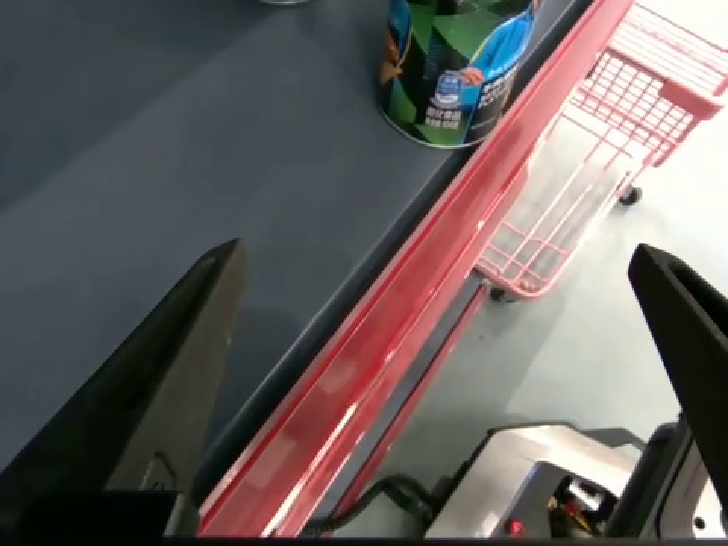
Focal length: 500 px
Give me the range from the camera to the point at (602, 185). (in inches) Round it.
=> 55
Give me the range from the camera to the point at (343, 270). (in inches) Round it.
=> 8
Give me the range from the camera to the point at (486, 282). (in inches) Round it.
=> 45
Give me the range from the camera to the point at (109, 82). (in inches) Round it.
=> 10
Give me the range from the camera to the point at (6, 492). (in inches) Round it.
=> 3
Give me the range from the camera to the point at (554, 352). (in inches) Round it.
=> 48
